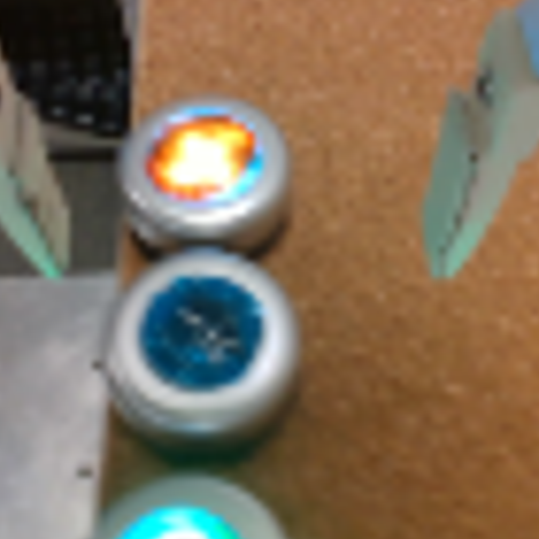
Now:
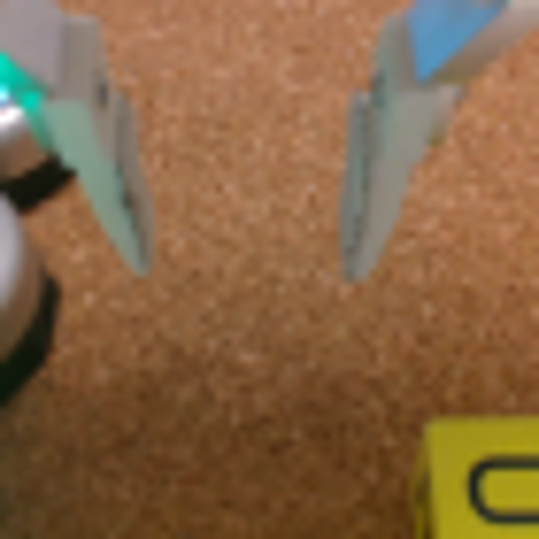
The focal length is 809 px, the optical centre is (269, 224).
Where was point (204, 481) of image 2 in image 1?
[441, 489]
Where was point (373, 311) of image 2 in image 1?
out of view
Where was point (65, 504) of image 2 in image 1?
[341, 510]
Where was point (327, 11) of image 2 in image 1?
[460, 70]
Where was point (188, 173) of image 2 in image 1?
[373, 228]
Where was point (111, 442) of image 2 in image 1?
[364, 461]
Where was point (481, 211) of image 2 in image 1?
out of view
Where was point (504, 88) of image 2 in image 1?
out of view
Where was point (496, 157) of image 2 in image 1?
out of view
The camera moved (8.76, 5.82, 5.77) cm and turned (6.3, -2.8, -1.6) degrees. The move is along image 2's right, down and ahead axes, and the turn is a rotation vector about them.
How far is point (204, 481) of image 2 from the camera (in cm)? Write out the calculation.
Match in image 1: (441, 489)
Lens distortion: small
With the camera's turn undone = (441, 489) rotated by (-6.3, 2.8, 1.6) degrees = (482, 601)
Parallax in x = 482 - 204 = 278 px
Pixels from centre = 482 - 269 = 213 px
Depth = (focal length * move right - pixels from centre * move ahead) / parallax = (809 * 8.76 - 213 * 5.77) / 278 = (7086.84 - 1229.01) / 278 = 5857.83 / 278 = 21.1 cm
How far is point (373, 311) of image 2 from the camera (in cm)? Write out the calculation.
Match in image 1: out of view, so can't triangulate
Depth by eye ~ 24.2 cm
